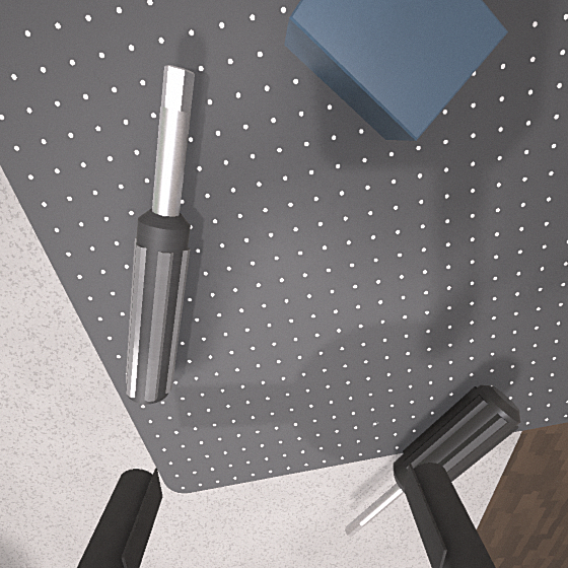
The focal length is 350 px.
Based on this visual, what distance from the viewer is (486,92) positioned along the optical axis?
0.342 ft

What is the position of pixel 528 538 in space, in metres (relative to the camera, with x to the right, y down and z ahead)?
(1.148, 1.190, 1.622)

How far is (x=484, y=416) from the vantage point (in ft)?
0.443

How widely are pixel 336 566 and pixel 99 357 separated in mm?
182

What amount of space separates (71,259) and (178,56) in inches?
2.91

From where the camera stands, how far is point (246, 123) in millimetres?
105

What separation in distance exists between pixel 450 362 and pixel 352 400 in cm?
4.4

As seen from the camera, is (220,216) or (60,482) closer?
(220,216)

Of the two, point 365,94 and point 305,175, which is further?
point 305,175

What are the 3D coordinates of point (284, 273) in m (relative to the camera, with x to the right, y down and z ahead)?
(0.000, -0.004, 0.125)

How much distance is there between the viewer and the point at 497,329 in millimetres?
138

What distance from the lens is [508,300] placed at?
133mm

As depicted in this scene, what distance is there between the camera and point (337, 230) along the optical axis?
0.119m

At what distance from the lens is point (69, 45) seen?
3.75 inches

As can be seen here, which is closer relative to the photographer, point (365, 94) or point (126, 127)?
point (365, 94)

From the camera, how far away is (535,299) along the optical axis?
0.133 meters

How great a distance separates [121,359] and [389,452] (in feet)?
0.417
